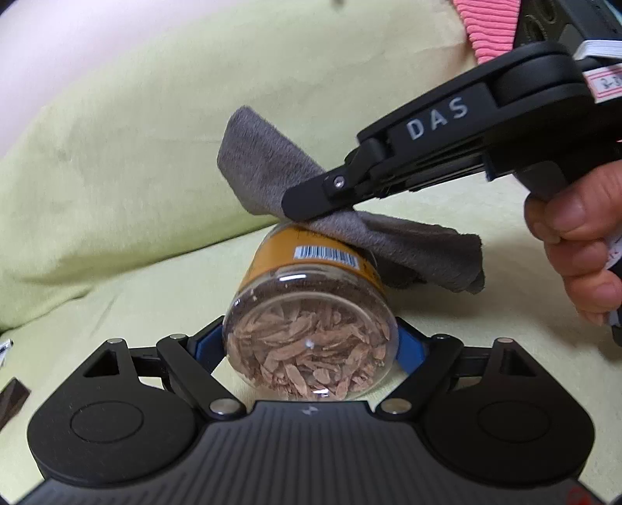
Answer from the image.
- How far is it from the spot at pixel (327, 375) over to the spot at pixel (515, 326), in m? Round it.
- It's about 0.12 m.
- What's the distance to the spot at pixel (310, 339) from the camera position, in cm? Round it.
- Roughly 11 cm from the viewpoint.
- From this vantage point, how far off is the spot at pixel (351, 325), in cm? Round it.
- 11 cm from the camera.
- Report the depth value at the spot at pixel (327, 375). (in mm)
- I'd say 117 mm.
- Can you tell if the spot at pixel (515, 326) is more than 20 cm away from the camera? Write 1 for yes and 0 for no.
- 0
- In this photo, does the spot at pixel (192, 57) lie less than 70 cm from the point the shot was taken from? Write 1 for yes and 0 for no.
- 1
